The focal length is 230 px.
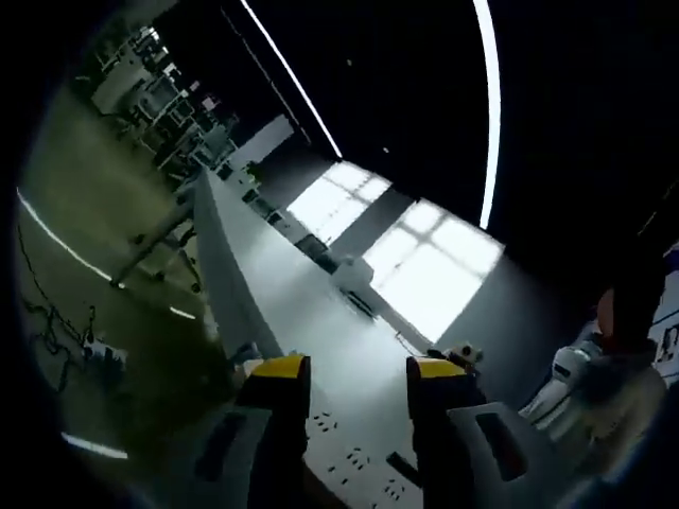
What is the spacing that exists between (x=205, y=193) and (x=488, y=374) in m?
3.13

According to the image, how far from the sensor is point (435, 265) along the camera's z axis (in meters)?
3.09

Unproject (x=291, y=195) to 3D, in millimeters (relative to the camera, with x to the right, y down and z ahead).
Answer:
(-1516, -1381, 5048)

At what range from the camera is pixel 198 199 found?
529 mm

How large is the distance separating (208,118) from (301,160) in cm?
308.9

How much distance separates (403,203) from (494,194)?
5.998ft

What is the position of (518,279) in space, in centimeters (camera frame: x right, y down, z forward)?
(229.4, 36.3, 250.7)

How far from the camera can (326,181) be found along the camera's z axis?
4.82m

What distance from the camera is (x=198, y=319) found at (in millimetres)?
1016

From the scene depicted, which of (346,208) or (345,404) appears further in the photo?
(346,208)

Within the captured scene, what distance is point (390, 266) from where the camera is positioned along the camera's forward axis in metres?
3.35

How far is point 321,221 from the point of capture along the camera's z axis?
4292mm

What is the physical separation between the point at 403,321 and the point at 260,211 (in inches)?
104.17

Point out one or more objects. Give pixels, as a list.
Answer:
- white power strip (353,458)

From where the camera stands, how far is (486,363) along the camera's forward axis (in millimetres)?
2194

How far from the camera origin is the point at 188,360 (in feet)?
2.35

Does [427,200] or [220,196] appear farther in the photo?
[427,200]
